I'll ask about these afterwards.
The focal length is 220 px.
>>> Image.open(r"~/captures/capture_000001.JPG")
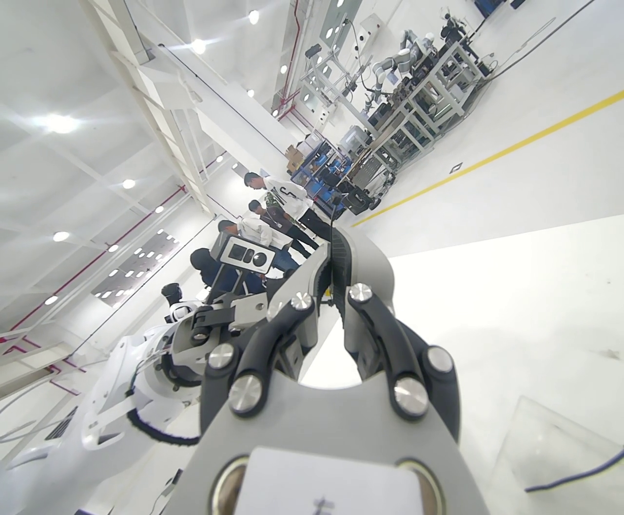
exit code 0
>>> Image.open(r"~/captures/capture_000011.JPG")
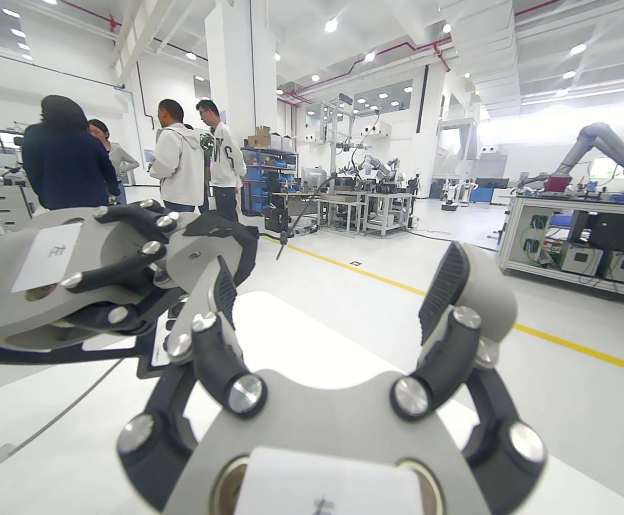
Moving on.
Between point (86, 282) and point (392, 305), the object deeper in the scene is point (392, 305).
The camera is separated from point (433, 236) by 14.1 ft.
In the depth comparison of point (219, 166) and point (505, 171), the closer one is point (219, 166).
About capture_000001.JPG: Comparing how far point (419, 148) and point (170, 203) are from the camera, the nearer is point (419, 148).
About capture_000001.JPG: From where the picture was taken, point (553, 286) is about 0.9 ft away.
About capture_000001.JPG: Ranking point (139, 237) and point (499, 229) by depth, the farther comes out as point (139, 237).
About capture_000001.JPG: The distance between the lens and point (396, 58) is 10.1 ft.
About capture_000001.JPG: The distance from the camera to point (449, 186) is 7.3 ft.
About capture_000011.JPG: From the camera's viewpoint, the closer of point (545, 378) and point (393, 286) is point (545, 378).
